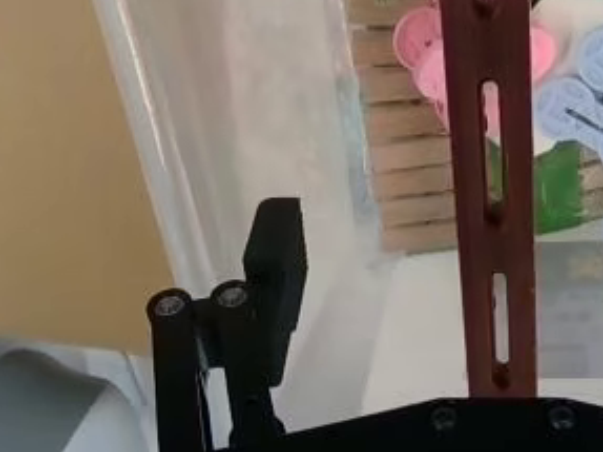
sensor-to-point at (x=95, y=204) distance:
50.0 cm
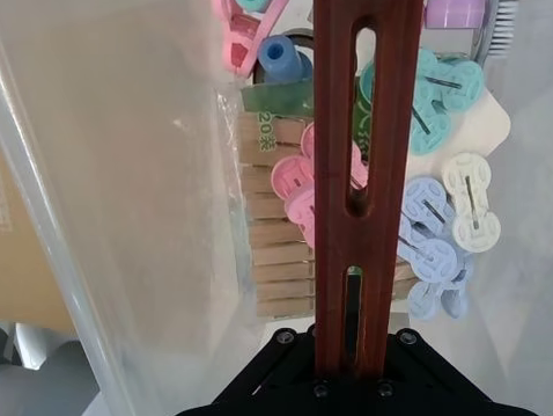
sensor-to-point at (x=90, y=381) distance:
56.7 cm
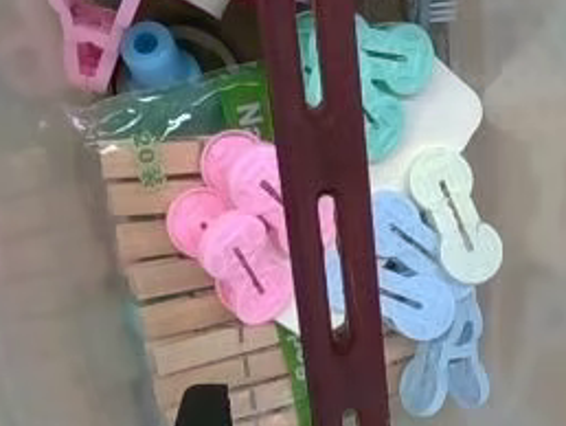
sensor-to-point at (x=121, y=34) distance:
31.2 cm
